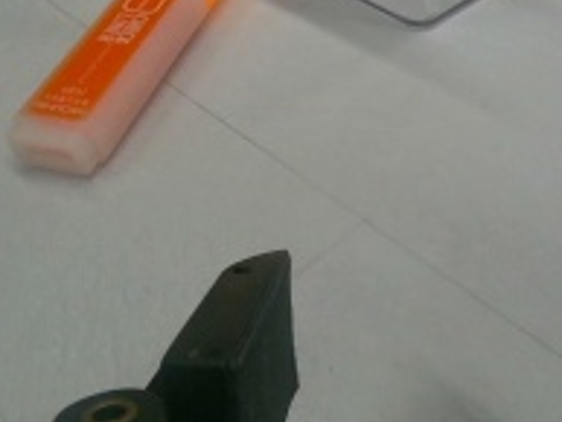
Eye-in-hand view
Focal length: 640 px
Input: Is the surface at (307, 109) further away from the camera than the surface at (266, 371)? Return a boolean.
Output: true
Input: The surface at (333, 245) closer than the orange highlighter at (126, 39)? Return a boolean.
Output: true
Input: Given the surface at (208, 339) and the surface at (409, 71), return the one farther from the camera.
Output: the surface at (409, 71)
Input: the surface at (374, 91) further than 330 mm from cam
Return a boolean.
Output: false
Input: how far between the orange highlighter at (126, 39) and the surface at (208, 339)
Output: around 150 mm
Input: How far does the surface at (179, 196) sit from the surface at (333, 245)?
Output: around 46 mm
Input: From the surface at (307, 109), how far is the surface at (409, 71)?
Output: around 38 mm
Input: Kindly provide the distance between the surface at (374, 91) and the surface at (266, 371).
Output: around 138 mm
